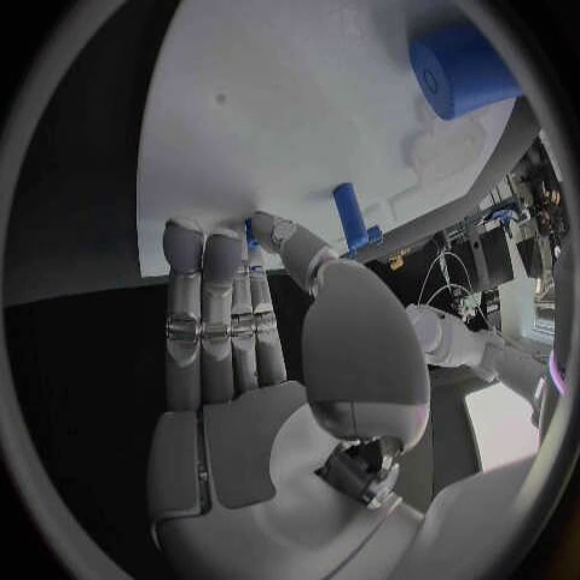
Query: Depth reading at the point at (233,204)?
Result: approx. 10.9 cm
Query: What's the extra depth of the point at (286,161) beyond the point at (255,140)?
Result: approx. 2.0 cm
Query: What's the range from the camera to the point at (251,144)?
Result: approx. 6.9 cm
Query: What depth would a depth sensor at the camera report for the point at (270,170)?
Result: approx. 9.1 cm
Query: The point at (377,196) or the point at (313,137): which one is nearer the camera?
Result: the point at (313,137)
